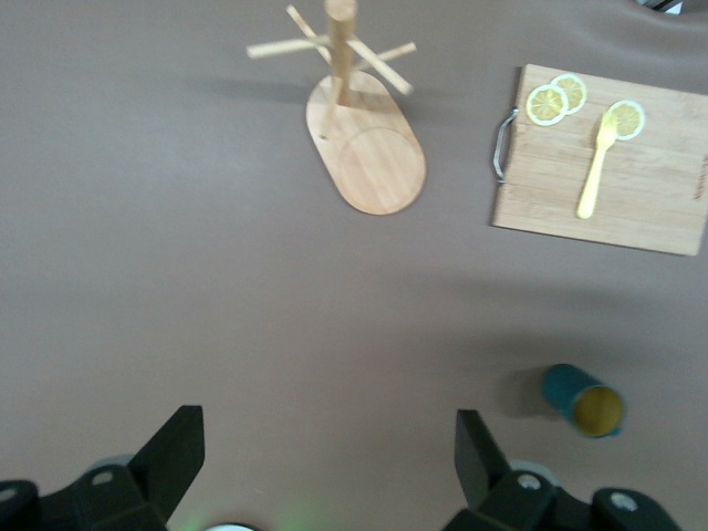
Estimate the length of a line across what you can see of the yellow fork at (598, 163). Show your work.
Real size ≈ 15.8 cm
Opposite edges: (583, 218), (613, 113)
Size in pixels = sqrt((613 - 583)^2 + (218 - 113)^2) = 109 px
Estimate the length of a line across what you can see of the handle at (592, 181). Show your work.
Real size ≈ 10.4 cm
Opposite edges: (583, 218), (600, 149)
Size in pixels = sqrt((600 - 583)^2 + (218 - 149)^2) = 71 px
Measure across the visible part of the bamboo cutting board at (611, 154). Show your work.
Real size ≈ 23.7 cm
Opposite edges: (596, 241), (624, 82)
Size in pixels = sqrt((624 - 596)^2 + (241 - 82)^2) = 161 px
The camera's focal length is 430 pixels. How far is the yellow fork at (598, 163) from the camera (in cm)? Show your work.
Depth = focal length * real size / size in pixels = 430 * 15.8 / 109 = 62.3 cm
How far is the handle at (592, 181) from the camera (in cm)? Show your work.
Depth = focal length * real size / size in pixels = 430 * 10.4 / 71 = 63.0 cm
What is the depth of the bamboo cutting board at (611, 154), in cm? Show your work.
Depth = focal length * real size / size in pixels = 430 * 23.7 / 161 = 63.3 cm
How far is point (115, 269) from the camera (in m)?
0.649
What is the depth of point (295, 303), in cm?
66.9
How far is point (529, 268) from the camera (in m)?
0.677
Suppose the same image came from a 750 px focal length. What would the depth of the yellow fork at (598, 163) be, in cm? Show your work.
Depth = focal length * real size / size in pixels = 750 * 15.8 / 109 = 108.7 cm
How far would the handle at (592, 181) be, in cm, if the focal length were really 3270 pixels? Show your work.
Depth = focal length * real size / size in pixels = 3270 * 10.4 / 71 = 479.0 cm
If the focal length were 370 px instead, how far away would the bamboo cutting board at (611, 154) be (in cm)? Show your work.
Depth = focal length * real size / size in pixels = 370 * 23.7 / 161 = 54.5 cm
